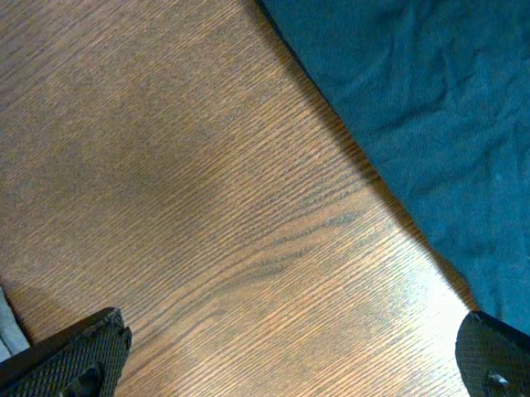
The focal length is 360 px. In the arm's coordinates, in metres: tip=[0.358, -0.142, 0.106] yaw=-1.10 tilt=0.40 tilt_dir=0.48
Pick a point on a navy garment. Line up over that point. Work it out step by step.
Navy garment: at (485, 92)
Where the gripper would land: (293, 250)
Gap right in the image: about 0.100 m
Gap up in the image: about 0.087 m
Image right, in the arm's axes = (cos(yaw), sin(yaw)) = (cos(-1.10), sin(-1.10)) = (0.454, -0.891)
Image up, in the arm's axes = (-sin(yaw), cos(yaw)) = (0.891, 0.454)
Move = gap right * image right + gap up * image up = 0.100 * (0.454, -0.891) + 0.087 * (0.891, 0.454) = (0.123, -0.050) m
New position = tip + move = (0.358, -0.142) + (0.123, -0.050) = (0.481, -0.192) m
Length of the move = sqrt(0.123^2 + (-0.050)^2) = 0.133 m
Lined up before moving (within 0.02 m)? 0.133 >= 0.02, so no
